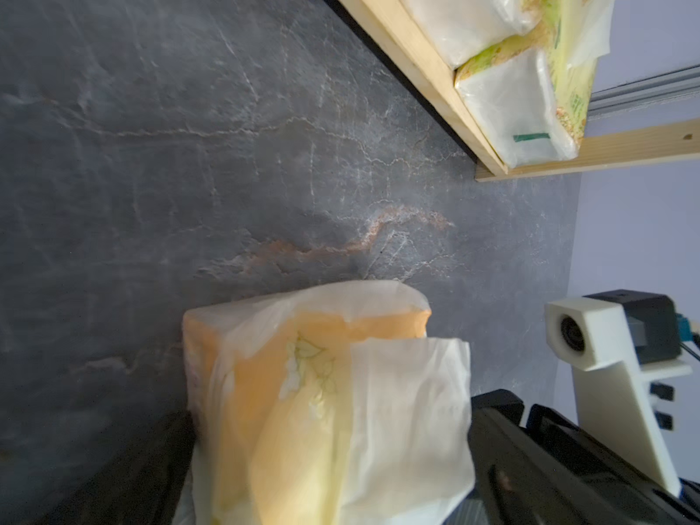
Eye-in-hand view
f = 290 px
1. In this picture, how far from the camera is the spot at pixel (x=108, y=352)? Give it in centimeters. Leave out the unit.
8.3
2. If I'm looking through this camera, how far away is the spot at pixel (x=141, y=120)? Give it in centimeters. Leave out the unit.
8.5
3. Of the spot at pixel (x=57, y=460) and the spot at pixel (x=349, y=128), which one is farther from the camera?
spot at pixel (x=349, y=128)
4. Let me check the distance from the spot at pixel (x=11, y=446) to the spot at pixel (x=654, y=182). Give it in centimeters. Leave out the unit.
89.2
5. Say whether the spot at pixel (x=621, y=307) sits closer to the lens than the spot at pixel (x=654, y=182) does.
Yes.
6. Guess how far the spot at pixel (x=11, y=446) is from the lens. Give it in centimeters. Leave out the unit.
7.0
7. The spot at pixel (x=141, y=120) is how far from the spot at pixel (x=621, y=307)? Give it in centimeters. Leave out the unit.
20.4
